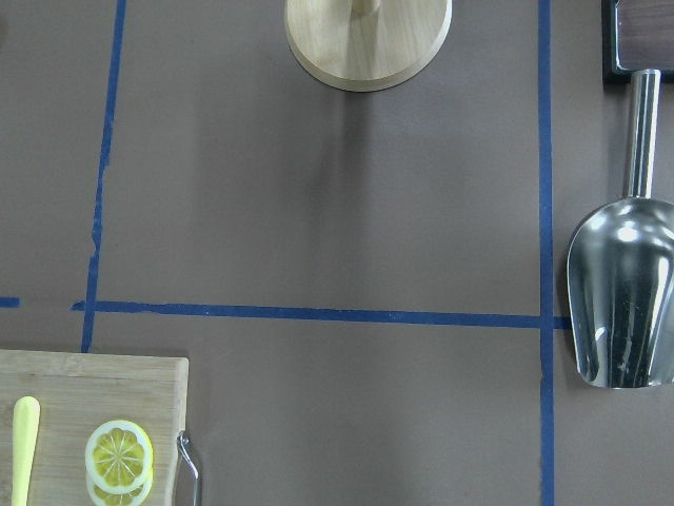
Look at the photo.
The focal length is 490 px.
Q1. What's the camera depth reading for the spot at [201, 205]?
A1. 44.7 cm

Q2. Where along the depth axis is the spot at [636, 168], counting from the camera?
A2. 35.7 cm

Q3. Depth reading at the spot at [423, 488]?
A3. 39.4 cm

